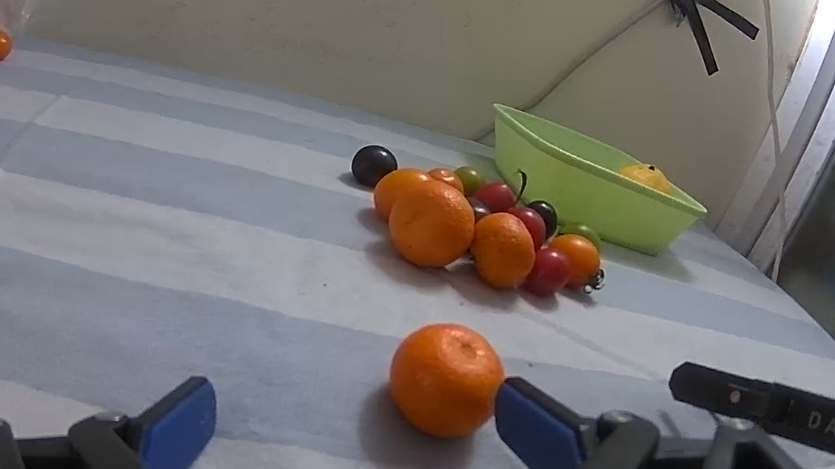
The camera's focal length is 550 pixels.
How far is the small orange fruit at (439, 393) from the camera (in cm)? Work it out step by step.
Physical span ~ 3.6 cm
Edge pixels: (427, 433), (461, 325)
Apparent span = sqrt((461 - 427)**2 + (433 - 325)**2) = 113 px
Distance from the camera = focal length * physical span / apparent span = 550 * 3.6 / 113 = 17.5 cm
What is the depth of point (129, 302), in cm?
18.0
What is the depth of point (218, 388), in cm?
16.2
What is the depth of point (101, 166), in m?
0.252
